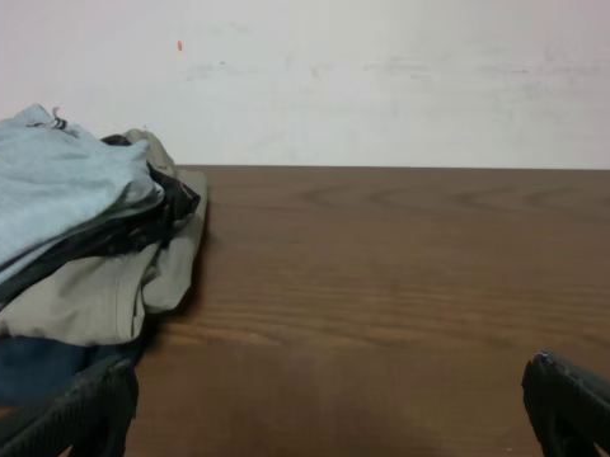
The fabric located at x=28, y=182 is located 29.6 cm from the end effector's fingertips.
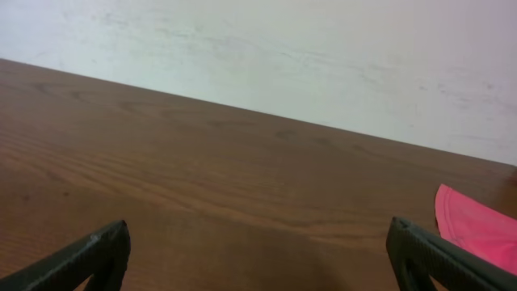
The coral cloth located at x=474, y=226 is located 44.3 cm from the end effector's fingertips.
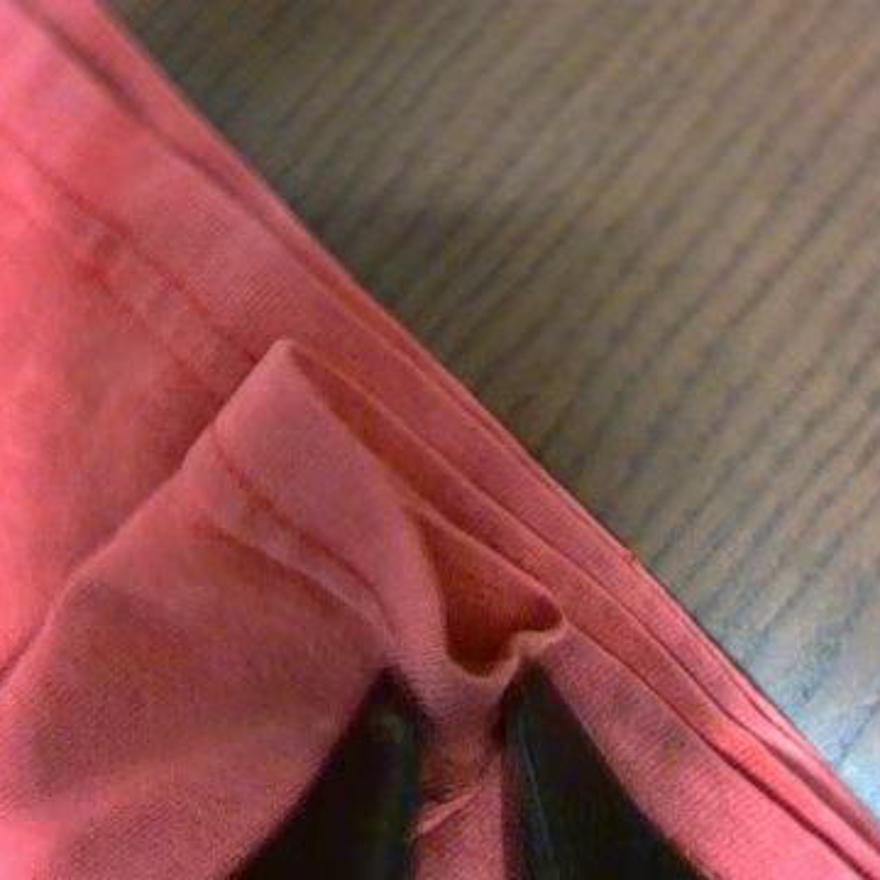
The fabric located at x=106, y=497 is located 5.3 cm from the end effector's fingertips.
